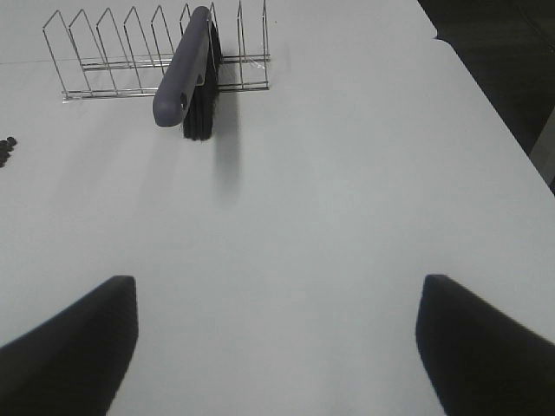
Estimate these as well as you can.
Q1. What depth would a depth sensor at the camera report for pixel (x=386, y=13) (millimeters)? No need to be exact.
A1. 804

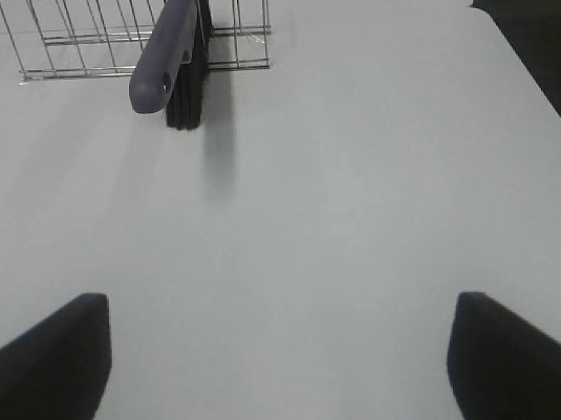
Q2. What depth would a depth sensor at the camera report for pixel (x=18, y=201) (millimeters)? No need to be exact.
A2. 507

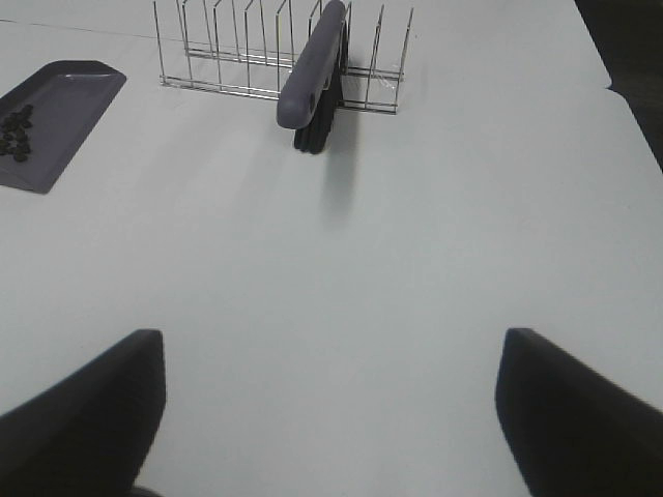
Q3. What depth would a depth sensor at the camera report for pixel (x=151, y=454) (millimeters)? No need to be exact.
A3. 352

